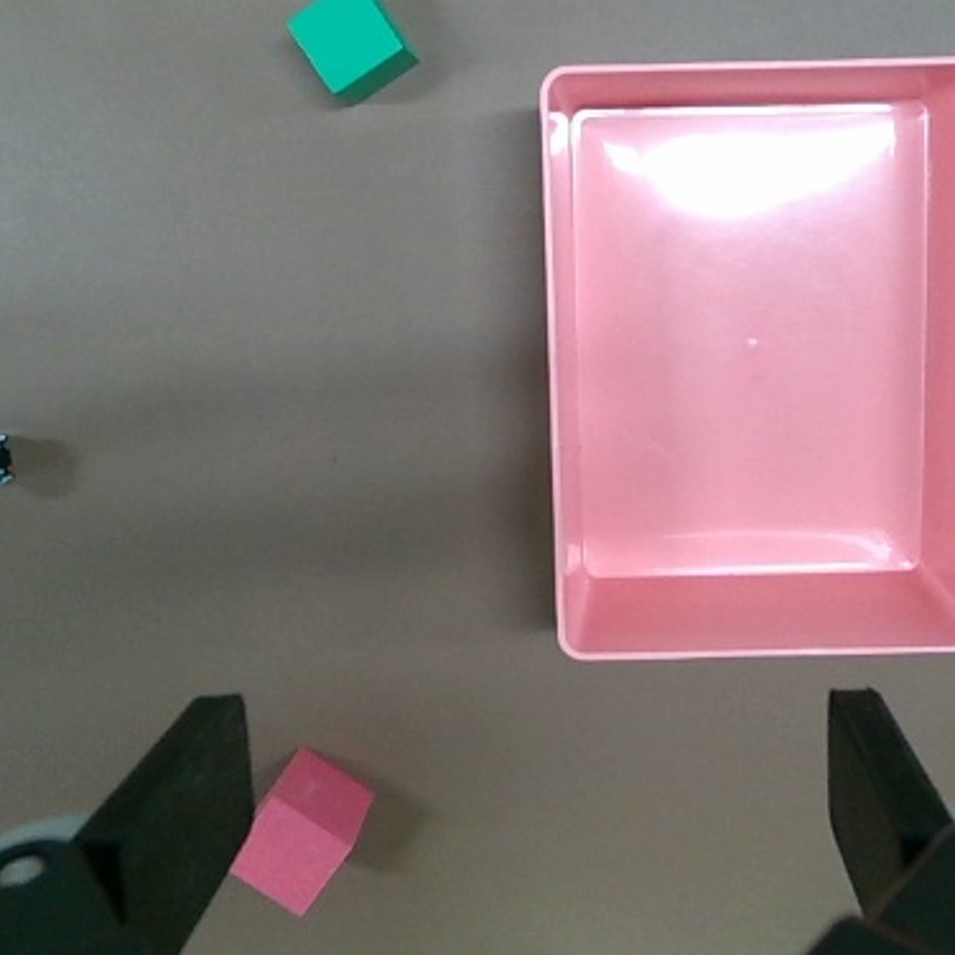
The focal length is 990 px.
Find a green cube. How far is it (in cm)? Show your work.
Location: (347, 36)
Edges: (314, 67), (387, 17)
Apparent size = sqrt((387 - 314)^2 + (67 - 17)^2) = 88 px
Physical size: about 5.1 cm
Distance from the camera = focal length * physical size / apparent size = 990 * 5.1 / 88 = 57.4 cm
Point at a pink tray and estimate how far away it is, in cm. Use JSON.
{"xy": [778, 235], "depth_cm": 61.1}
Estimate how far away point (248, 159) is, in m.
0.612
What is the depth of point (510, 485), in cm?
63.8
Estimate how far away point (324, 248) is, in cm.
61.9
